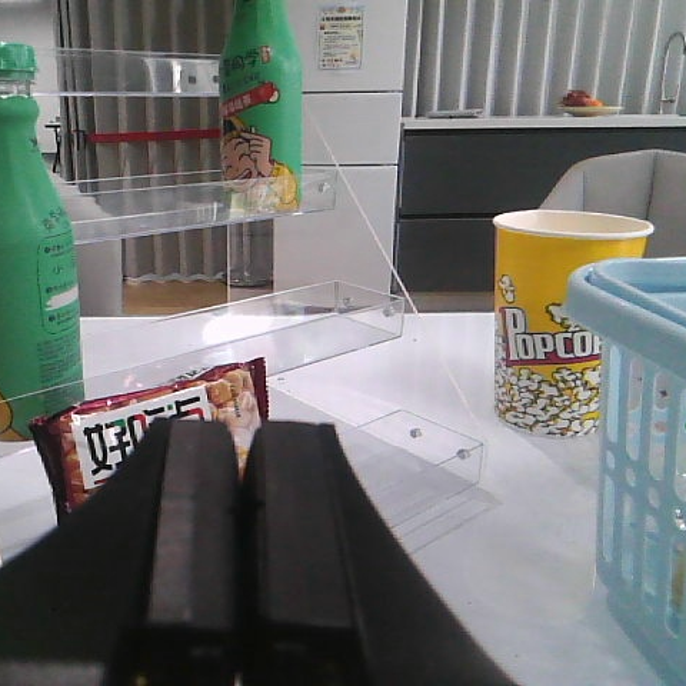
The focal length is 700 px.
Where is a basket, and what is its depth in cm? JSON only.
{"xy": [640, 303], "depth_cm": 31.8}
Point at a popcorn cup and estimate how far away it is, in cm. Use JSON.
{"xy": [546, 360], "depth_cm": 57.8}
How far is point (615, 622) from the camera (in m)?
0.388
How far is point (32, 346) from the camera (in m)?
0.370
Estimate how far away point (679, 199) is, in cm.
142.9
